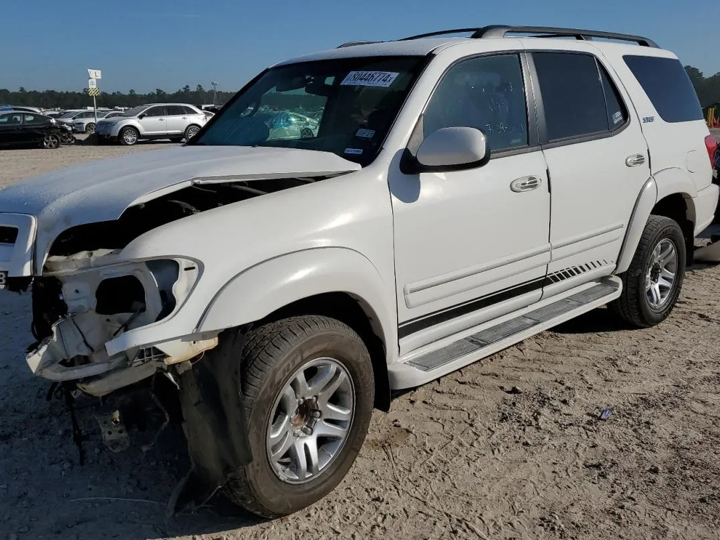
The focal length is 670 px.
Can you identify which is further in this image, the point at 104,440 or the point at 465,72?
the point at 465,72

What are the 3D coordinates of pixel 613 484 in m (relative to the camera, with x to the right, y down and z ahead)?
(1.18, 1.00, 3.16)

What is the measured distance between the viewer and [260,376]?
8.67 feet

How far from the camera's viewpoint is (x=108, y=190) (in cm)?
274

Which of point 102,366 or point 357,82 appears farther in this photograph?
point 357,82

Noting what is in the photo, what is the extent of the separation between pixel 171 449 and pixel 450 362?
1.53 metres

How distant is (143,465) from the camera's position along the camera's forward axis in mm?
3393

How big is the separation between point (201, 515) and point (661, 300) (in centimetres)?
388

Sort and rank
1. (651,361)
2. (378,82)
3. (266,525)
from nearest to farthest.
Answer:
(266,525) → (378,82) → (651,361)

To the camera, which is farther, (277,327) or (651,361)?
(651,361)

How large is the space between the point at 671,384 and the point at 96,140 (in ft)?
84.9

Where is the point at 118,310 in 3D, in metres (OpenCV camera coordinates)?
(-0.98, 0.17, 2.70)

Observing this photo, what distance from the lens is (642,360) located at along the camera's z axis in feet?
15.2

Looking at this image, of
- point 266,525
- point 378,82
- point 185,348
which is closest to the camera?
point 185,348

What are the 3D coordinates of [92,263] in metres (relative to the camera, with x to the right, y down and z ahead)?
(-1.04, -0.02, 2.57)

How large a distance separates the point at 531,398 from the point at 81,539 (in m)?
2.56

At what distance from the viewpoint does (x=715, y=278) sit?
6.64 m

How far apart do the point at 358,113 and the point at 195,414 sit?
180 cm

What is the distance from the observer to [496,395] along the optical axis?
4113mm

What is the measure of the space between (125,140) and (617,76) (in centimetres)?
2324

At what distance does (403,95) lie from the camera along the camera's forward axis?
11.2 ft

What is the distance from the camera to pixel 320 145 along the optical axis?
3509mm

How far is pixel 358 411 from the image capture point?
122 inches
